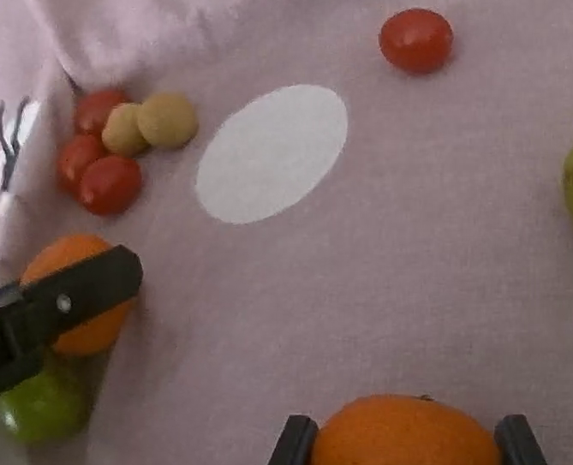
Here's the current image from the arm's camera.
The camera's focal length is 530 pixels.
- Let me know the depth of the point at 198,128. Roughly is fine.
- 0.24 metres
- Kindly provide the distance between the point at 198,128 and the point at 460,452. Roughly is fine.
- 0.19 metres
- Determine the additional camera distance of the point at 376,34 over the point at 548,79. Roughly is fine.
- 0.06 metres
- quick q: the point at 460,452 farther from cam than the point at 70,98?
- no
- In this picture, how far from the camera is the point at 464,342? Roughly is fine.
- 0.13 metres
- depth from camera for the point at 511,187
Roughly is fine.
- 0.15 metres
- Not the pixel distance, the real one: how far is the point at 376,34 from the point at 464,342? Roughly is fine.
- 0.15 metres
